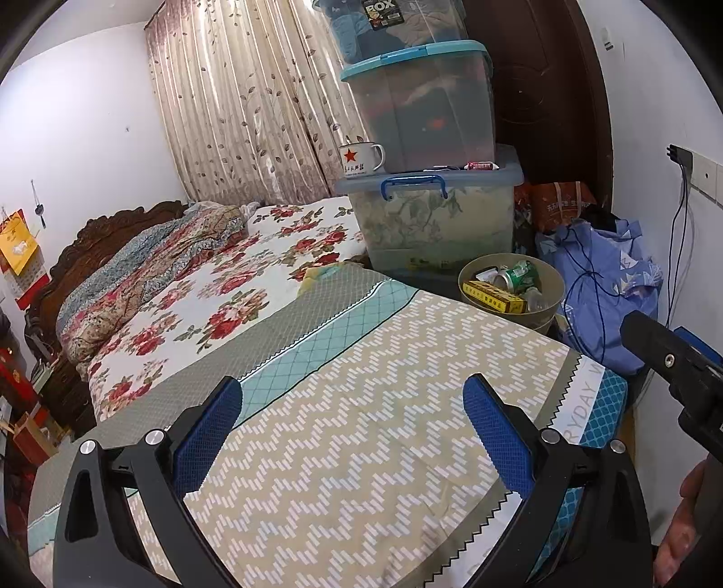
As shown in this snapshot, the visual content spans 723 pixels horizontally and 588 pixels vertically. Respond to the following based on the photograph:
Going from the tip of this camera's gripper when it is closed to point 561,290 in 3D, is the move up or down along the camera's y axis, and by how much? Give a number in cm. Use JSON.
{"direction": "up", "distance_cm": 6.1}

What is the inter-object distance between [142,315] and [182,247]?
21.23 inches

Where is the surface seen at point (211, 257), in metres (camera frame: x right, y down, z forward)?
(-0.803, -0.264, 1.395)

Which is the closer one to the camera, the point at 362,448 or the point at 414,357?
the point at 362,448

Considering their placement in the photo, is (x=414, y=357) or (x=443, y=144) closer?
(x=414, y=357)

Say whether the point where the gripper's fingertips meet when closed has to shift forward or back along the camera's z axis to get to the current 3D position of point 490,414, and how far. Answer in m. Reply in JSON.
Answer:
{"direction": "back", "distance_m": 0.043}

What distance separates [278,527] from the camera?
0.203 m

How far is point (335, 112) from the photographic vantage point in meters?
1.141

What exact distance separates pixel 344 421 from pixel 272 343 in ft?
0.769

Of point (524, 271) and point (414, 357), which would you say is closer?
point (414, 357)

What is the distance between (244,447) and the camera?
30.0cm

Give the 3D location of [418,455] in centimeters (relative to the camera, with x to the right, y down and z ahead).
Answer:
(6.4, 15.4, 24.9)

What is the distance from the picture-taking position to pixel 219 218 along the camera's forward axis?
1446mm

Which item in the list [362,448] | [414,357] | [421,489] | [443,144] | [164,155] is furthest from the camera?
[164,155]

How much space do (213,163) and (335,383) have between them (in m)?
2.044

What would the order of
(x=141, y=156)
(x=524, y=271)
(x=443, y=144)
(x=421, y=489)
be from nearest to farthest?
(x=421, y=489) → (x=524, y=271) → (x=443, y=144) → (x=141, y=156)

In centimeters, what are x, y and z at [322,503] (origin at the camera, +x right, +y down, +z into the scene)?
(-3.3, 19.8, 22.4)

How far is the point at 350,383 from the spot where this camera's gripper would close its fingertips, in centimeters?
23.8

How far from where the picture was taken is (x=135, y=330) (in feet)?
2.991

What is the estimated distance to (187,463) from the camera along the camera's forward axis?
0.205 feet

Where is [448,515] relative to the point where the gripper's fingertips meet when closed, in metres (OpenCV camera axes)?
(0.084, 0.154, 0.055)

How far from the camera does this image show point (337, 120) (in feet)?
3.838

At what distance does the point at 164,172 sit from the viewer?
1.860 m

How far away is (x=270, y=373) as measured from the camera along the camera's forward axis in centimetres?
41.3

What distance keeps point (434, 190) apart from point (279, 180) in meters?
1.333

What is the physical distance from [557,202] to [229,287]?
1415 mm

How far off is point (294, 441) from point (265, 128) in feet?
5.498
